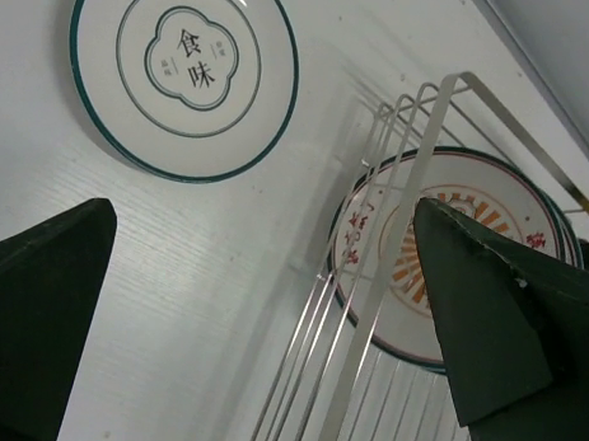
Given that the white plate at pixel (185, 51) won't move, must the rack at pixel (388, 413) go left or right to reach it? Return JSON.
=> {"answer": "left"}
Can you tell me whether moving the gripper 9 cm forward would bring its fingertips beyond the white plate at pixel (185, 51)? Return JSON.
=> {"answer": false}
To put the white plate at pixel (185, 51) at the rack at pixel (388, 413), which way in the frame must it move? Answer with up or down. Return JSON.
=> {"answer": "down"}
